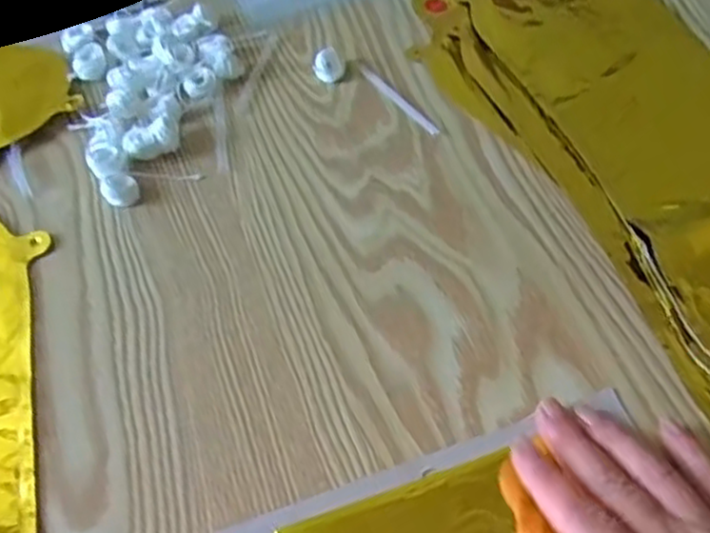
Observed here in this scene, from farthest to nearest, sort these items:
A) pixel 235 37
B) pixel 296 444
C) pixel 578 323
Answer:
pixel 235 37 > pixel 578 323 > pixel 296 444

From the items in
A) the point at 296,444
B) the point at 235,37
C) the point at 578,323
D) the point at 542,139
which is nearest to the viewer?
the point at 296,444

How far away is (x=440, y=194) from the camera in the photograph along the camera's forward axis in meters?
0.43

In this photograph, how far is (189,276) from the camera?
1.313ft

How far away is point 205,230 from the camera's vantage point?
419mm

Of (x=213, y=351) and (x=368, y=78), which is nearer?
(x=213, y=351)

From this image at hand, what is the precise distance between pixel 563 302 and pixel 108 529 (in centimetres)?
24.1

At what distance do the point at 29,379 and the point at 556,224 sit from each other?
28.6 cm

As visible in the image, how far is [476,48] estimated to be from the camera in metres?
0.51

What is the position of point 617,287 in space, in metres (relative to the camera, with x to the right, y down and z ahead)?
(0.137, 0.011, 0.391)

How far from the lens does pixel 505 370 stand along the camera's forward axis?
36.2 centimetres

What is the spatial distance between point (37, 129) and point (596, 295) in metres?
0.34

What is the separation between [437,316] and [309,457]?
0.320ft

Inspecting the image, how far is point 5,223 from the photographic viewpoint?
423mm

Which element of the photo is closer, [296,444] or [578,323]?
[296,444]

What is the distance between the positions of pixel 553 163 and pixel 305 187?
0.15 meters

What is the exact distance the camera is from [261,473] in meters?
0.33

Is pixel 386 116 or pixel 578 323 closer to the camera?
pixel 578 323

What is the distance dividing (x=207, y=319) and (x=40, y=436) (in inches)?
3.72

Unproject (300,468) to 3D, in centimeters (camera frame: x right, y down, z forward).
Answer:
(-2.4, 9.0, 33.4)

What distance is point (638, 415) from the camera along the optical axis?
347mm

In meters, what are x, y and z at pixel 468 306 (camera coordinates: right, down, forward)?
(0.058, 0.021, 0.385)

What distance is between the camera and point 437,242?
41.0cm
